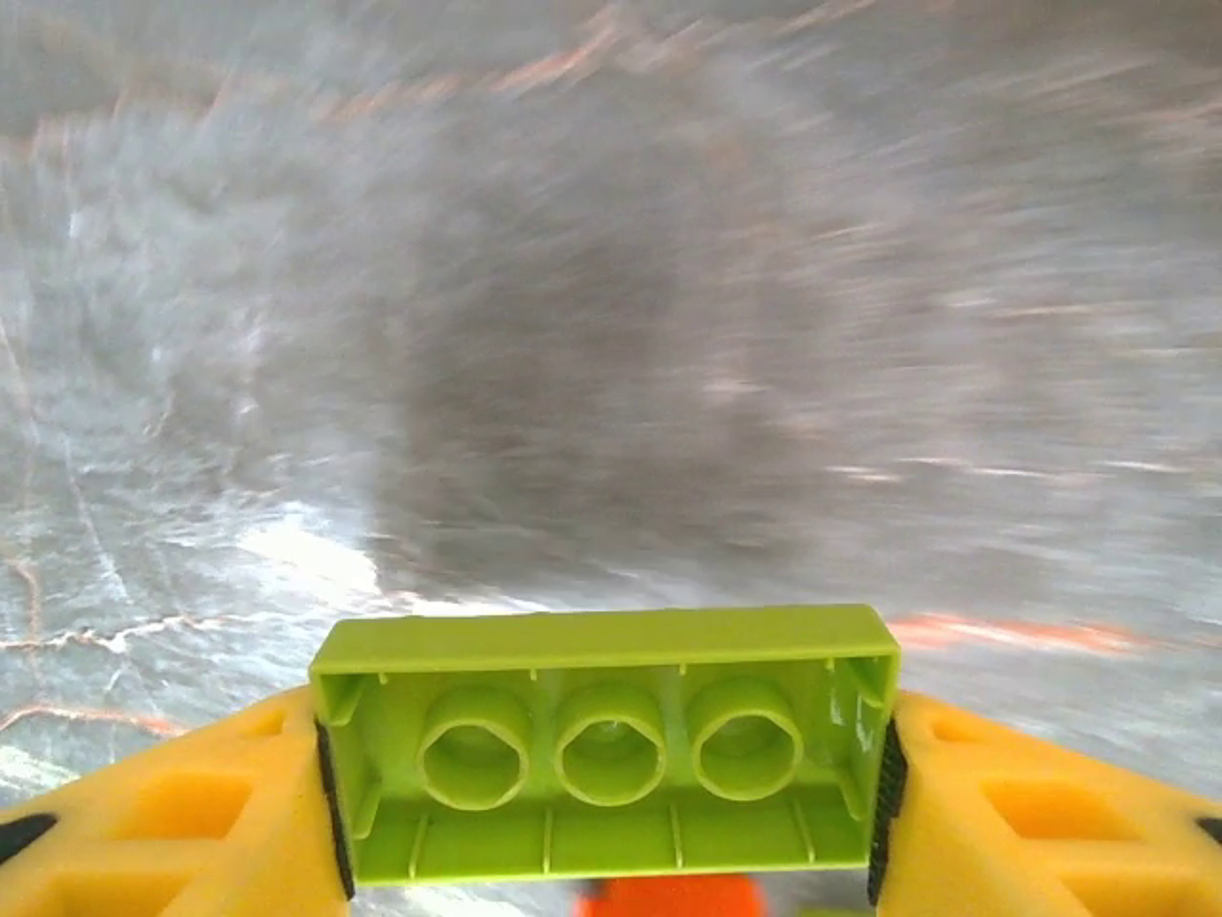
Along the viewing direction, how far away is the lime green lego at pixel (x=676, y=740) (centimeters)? Depth: 9.1 cm.
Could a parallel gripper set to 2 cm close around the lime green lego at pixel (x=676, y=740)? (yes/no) no
